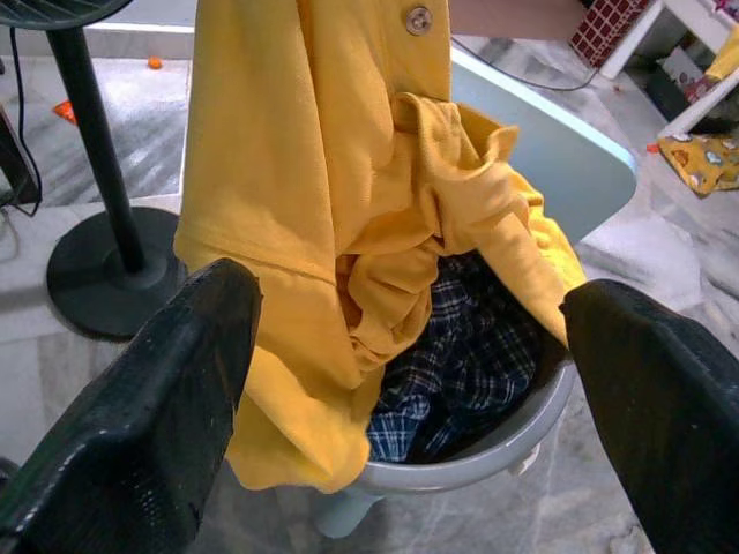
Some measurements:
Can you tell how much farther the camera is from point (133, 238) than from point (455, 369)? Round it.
0.46 metres
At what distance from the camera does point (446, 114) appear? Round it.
0.25 metres
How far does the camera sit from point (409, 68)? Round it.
0.23 metres
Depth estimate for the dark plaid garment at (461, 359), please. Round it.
0.37 metres
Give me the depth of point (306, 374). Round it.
0.28 metres
